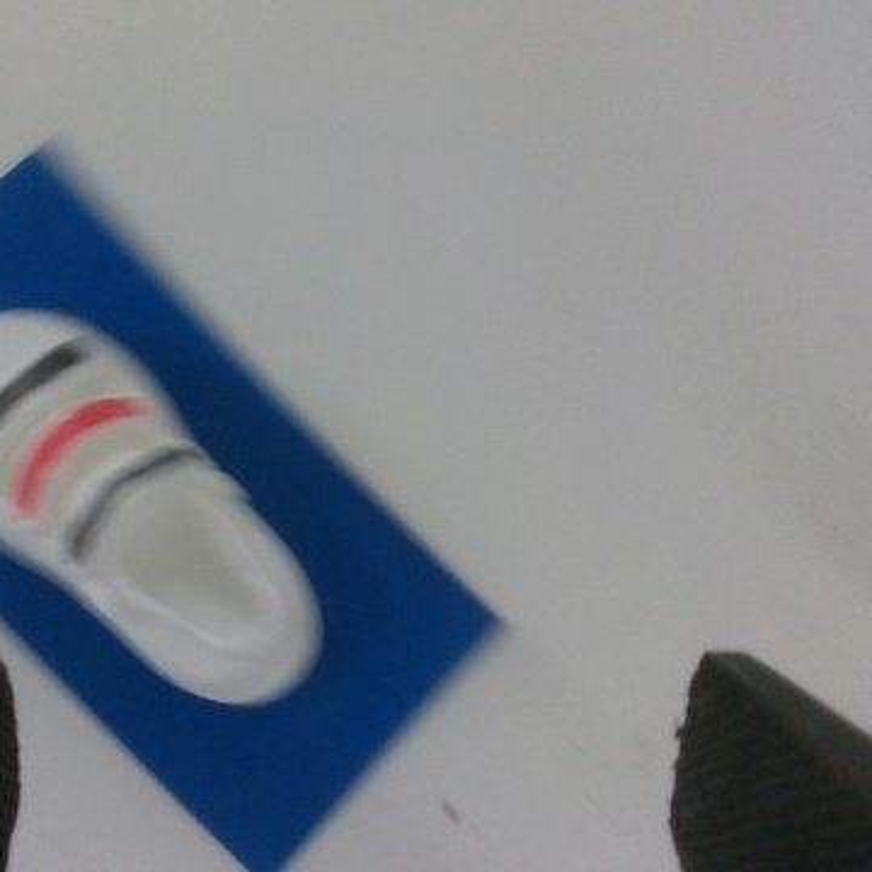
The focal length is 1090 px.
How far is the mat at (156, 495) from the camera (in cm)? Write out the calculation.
Physical span ≈ 9.4 cm
Endpoints: (16, 632), (264, 390)
Apparent span = √((264 − 16)² + (632 − 390)²) = 347 px
Depth = focal length × physical span ÷ apparent span = 1090 × 9.4 ÷ 347 = 29.5 cm
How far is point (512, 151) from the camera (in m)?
0.331
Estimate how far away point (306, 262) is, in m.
0.317
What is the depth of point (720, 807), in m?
0.109
